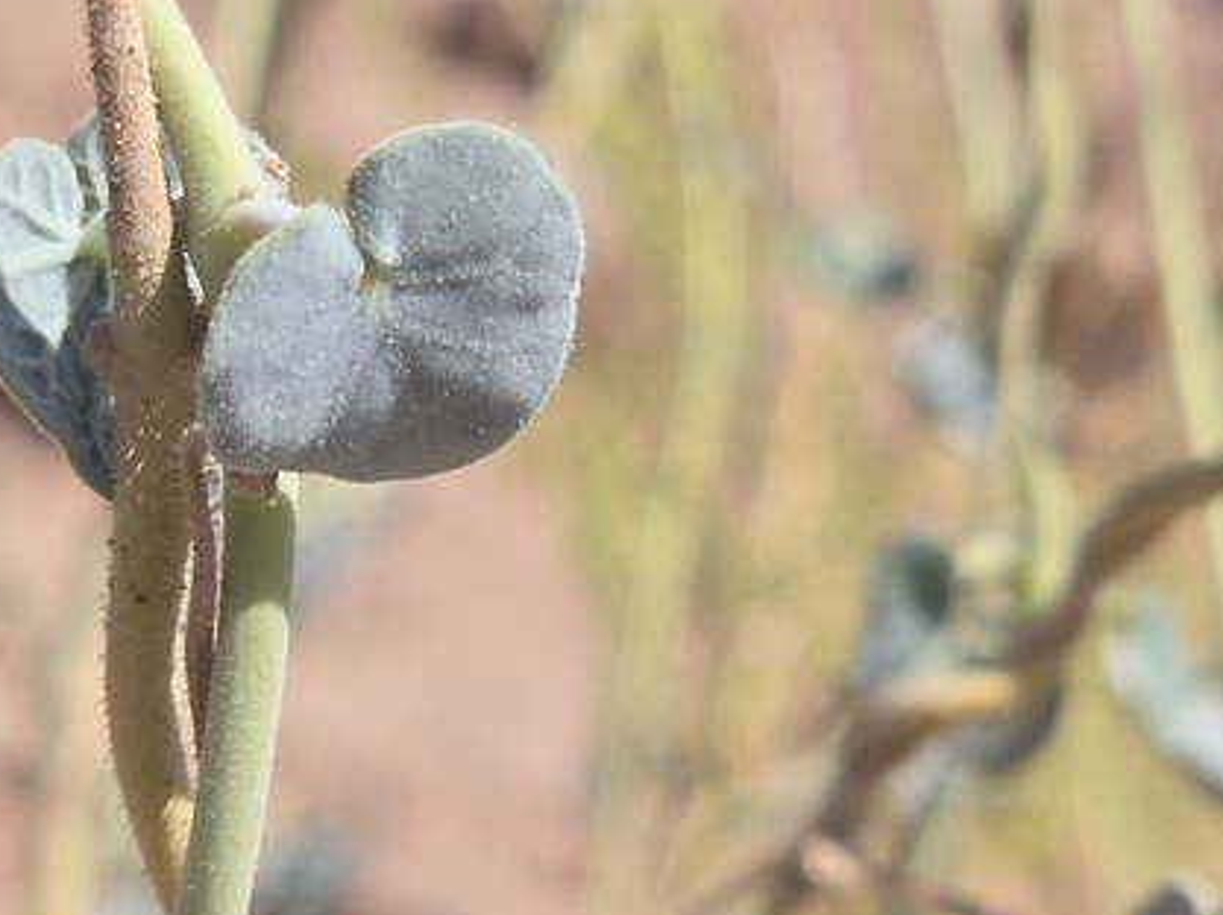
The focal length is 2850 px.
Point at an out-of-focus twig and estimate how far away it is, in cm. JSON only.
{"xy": [913, 893], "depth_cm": 30.0}
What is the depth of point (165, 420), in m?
0.180
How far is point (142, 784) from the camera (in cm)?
19.0
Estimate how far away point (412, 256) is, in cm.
17.2
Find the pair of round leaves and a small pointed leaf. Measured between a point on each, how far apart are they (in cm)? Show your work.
Pair of round leaves: at (300, 309), depth ≈ 16.8 cm
Small pointed leaf: at (39, 288), depth ≈ 19.5 cm
Offset in the image plane ≈ 1.9 cm
Depth offset = 19.5 - 16.8 = 2.7 cm
Straight-line distance = √(offset in the image plane² + depth offset²) = √(1.9² + 2.7²) = 3.3 cm
